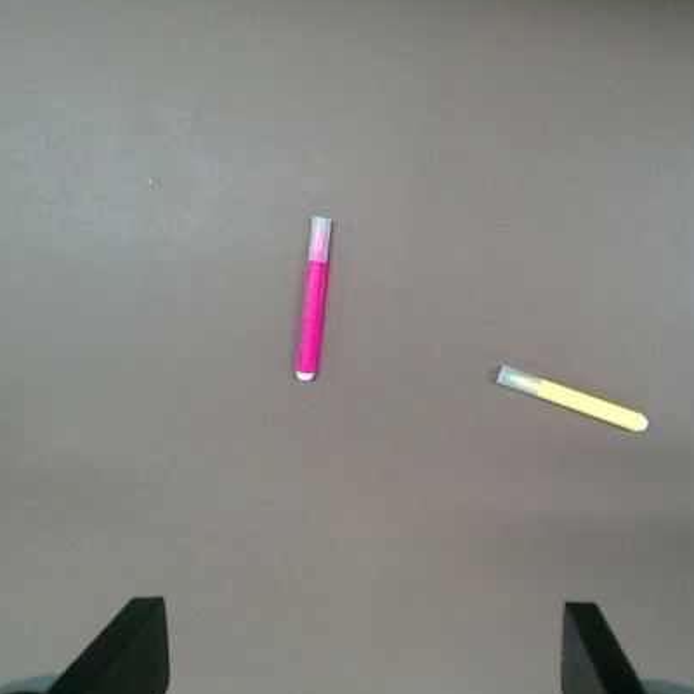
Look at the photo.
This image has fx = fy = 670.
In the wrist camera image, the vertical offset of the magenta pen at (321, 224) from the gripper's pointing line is 13.5 cm up.
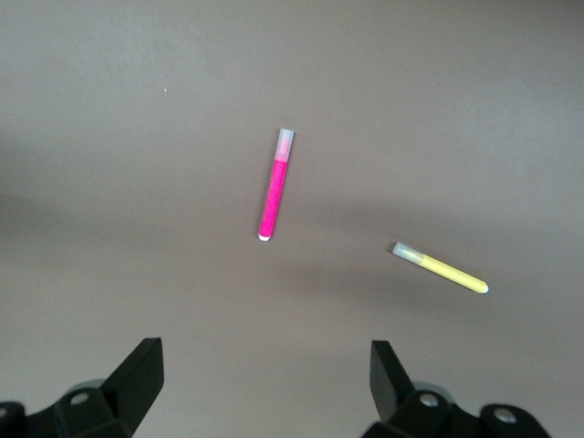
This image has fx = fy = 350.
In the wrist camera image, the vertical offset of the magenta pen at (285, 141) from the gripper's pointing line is 12.0 cm up.
